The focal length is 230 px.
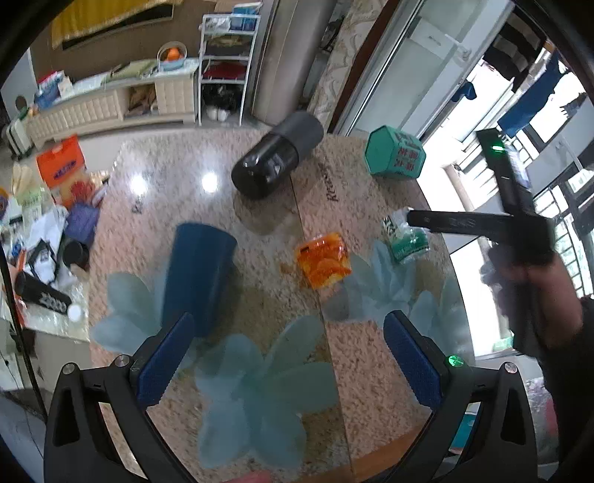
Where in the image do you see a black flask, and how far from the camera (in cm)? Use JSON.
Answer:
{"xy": [278, 159], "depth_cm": 30.7}

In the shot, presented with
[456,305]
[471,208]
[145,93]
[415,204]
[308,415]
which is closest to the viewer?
[308,415]

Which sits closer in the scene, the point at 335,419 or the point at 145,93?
the point at 335,419

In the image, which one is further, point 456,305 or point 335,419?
point 456,305

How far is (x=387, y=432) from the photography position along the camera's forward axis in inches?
9.43

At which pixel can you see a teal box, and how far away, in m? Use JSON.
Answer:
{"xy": [395, 152], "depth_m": 0.368}

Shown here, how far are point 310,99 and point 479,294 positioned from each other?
2181mm

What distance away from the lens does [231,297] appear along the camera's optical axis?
280 mm

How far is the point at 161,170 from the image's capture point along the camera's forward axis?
0.330 meters

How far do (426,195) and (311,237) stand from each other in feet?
6.286

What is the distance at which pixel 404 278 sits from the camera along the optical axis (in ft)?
1.179

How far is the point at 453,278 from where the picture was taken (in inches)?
15.51

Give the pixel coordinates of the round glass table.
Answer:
(259, 371)

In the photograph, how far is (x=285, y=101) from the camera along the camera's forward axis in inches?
54.19

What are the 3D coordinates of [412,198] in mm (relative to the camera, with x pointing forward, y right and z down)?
(454, 270, -109)

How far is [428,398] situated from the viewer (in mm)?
60

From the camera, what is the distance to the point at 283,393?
0.799ft

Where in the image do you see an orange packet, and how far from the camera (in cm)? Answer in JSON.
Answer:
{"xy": [323, 260], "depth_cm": 26.6}

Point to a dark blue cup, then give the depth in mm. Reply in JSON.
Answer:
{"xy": [198, 271], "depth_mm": 219}

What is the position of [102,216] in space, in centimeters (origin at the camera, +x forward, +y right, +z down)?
(27.0, -30.5, -5.0)

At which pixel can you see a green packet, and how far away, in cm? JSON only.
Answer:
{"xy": [404, 237], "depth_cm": 33.0}

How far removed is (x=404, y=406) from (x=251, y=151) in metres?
0.456

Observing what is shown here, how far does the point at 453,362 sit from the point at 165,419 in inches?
12.01
